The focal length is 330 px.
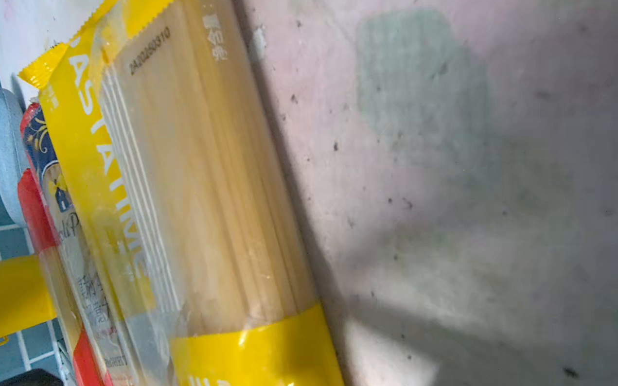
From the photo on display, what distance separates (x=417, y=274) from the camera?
9.2 centimetres

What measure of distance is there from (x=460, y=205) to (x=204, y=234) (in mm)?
85

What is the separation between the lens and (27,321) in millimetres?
436

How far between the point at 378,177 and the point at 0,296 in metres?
0.526

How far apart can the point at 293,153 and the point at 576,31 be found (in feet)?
0.268

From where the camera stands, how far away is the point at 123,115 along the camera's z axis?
0.144 m

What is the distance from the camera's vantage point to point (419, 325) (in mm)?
94

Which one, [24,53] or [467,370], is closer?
[467,370]

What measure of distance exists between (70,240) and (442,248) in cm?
24.3

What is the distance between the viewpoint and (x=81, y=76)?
181 millimetres

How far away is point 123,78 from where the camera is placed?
0.139m

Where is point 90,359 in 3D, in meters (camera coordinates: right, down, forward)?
(-0.192, 0.139, 0.288)

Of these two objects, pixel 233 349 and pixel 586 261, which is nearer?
pixel 586 261

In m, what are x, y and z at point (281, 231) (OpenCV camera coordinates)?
(-0.009, 0.013, 0.112)

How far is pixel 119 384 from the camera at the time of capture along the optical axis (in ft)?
0.729

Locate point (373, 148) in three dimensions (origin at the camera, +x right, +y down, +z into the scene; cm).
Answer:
(1.9, -1.2, 9.7)

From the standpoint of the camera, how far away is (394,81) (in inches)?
3.57

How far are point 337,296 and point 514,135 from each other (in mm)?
72

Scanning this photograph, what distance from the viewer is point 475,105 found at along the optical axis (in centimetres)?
7.7

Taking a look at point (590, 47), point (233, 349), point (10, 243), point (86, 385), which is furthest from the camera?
point (10, 243)

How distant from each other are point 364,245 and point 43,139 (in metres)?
0.237

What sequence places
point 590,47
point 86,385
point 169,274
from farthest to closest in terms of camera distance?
point 86,385 > point 169,274 > point 590,47

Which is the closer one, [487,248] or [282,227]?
[487,248]
